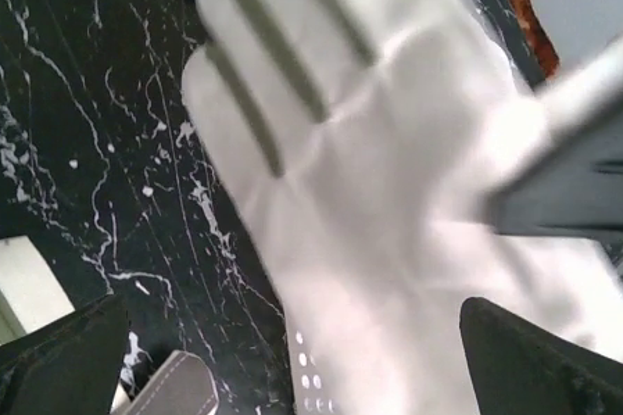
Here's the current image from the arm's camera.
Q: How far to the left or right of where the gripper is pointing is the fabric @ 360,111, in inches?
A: right by 0.9
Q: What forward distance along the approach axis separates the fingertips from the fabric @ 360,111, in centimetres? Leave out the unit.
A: 8.7
